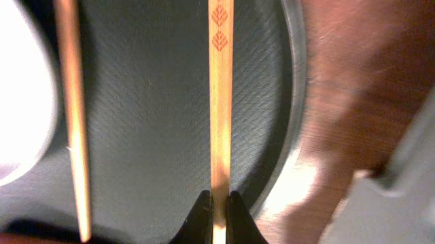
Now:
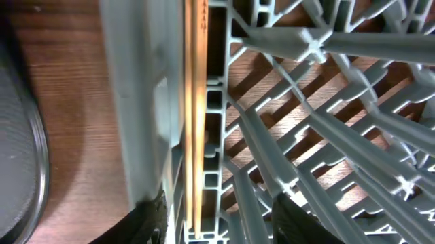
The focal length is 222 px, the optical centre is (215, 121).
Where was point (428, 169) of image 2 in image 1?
out of view
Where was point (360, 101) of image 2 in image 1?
out of view
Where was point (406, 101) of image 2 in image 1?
out of view
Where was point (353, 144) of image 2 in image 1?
out of view
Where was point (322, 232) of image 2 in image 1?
on the gripper
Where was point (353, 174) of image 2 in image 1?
out of view
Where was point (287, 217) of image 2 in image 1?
on the gripper
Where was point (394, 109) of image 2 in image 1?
out of view
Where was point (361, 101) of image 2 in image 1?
out of view
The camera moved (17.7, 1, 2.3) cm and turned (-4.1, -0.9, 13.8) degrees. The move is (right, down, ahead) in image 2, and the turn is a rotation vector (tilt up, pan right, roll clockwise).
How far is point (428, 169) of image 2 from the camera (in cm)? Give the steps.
Match in image 1: out of view, so can't triangulate
Depth by eye ≈ 19.0 cm
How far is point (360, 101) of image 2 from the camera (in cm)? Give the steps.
Match in image 1: out of view, so can't triangulate
Depth by eye ≈ 17.9 cm
